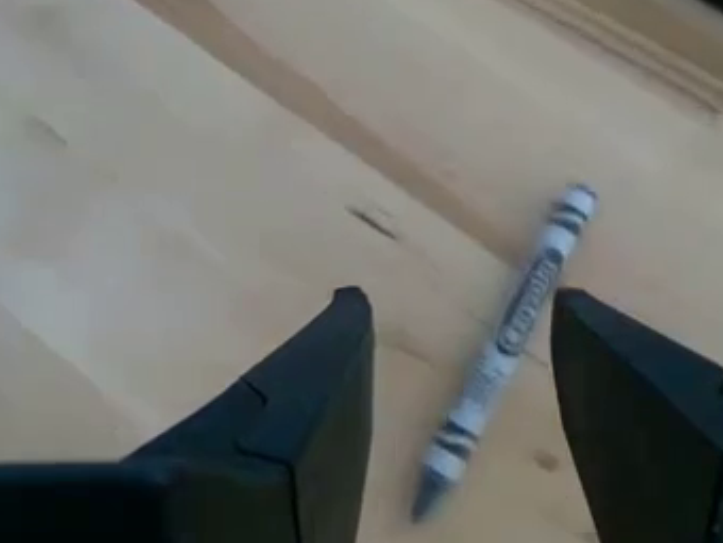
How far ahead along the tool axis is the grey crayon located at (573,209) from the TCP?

7.2 cm

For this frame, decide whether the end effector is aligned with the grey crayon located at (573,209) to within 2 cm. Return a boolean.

false

